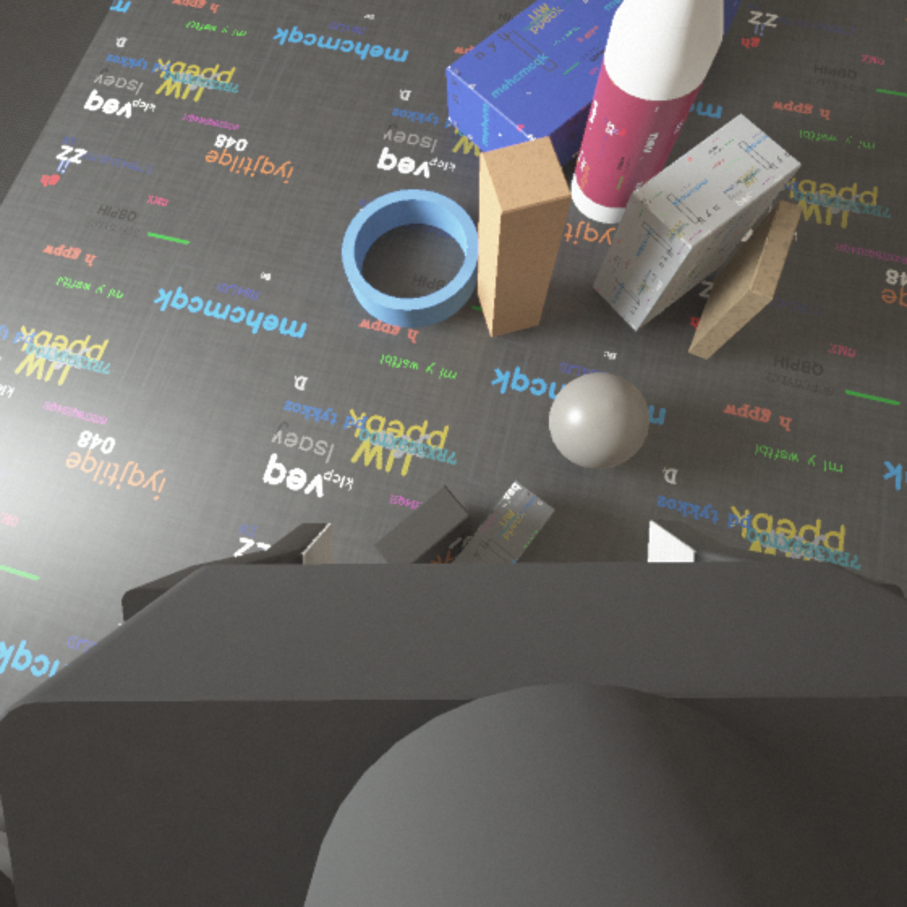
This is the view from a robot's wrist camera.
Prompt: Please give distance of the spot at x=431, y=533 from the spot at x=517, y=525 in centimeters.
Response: 5.8 centimetres

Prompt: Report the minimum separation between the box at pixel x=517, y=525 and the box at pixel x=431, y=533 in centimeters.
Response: 0.5 centimetres

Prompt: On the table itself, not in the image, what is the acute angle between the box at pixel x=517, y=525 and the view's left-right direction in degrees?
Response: 51°

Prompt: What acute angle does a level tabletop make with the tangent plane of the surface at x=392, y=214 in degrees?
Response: 90°

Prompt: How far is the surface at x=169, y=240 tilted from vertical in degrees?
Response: 90°

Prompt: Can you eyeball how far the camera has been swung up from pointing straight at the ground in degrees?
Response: 14°

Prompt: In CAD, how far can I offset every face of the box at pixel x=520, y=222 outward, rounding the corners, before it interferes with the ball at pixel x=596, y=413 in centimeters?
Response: 5.4 centimetres

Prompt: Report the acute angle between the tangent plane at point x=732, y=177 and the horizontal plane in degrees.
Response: 0°

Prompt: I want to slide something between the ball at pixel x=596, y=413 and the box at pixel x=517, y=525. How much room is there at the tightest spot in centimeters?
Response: 3.0 centimetres

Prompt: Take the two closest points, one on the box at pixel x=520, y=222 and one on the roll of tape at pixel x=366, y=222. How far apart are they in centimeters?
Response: 0.4 centimetres

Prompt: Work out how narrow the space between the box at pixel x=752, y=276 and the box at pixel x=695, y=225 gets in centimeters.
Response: 0.5 centimetres

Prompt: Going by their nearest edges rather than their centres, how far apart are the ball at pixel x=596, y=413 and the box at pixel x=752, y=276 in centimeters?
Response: 6.1 centimetres

